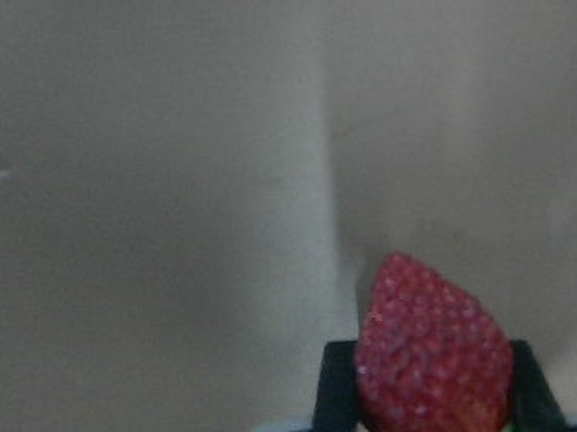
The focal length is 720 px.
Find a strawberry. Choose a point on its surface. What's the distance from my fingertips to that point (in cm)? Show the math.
Where the fingertips would meet: pixel (426, 386), depth ≈ 16.0 cm
Strawberry: pixel (434, 358), depth ≈ 12.8 cm
Ahead = object depth - fingertip depth = 12.8 - 16.0 = -3.2 cm
Right of the fingertips ≈ -0.1 cm
Down from the fingertips ≈ -1.7 cm
Straight-line distance = √(ahead² + right² + down²) = √((-3.2)² + (-0.1)² + (-1.7)²) = 3.6 cm
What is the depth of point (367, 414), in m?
0.130
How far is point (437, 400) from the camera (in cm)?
12.5
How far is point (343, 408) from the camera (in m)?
0.129
